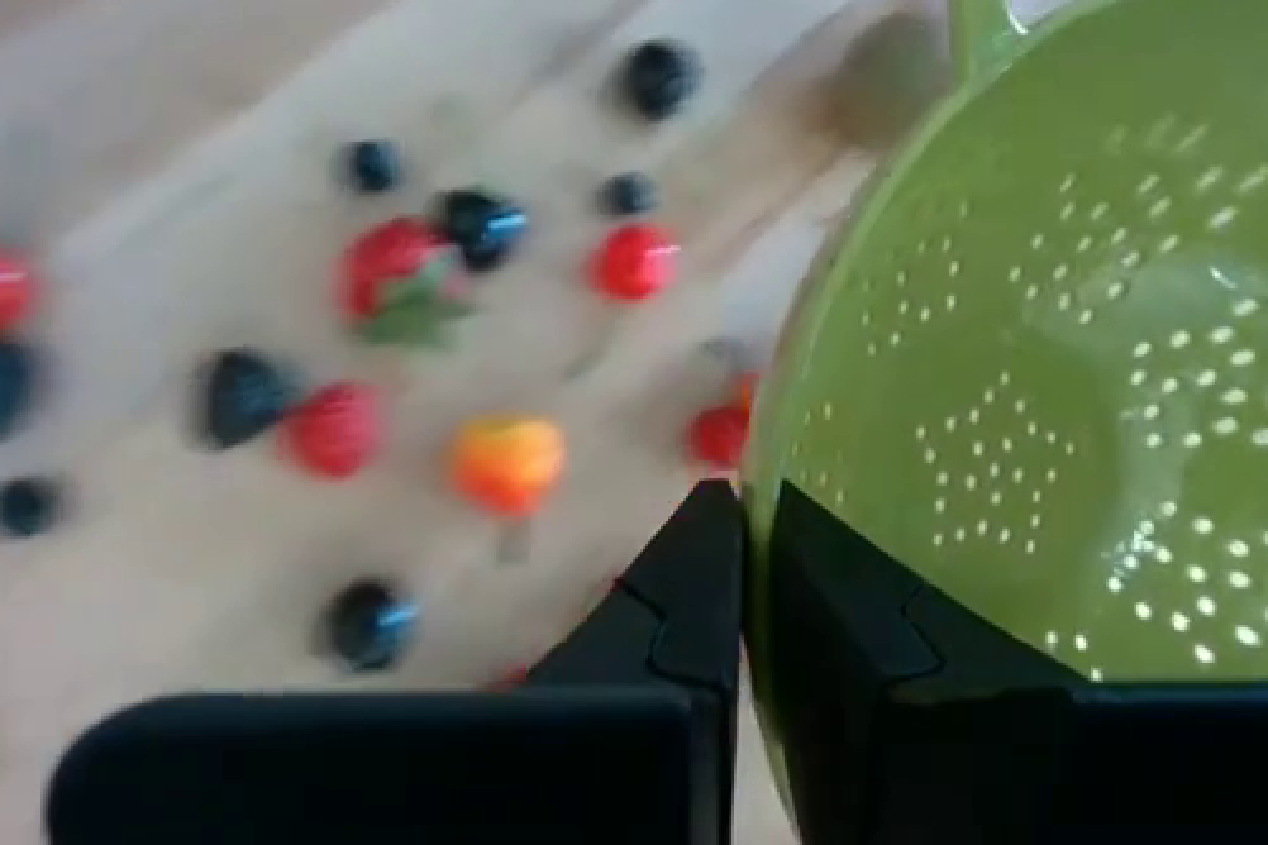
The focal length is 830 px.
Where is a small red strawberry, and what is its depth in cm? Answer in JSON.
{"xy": [634, 261], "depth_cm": 25.9}
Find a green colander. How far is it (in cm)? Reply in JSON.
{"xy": [1130, 390], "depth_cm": 15.8}
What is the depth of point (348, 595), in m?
0.224
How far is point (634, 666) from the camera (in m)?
0.061
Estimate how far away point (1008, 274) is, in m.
0.146
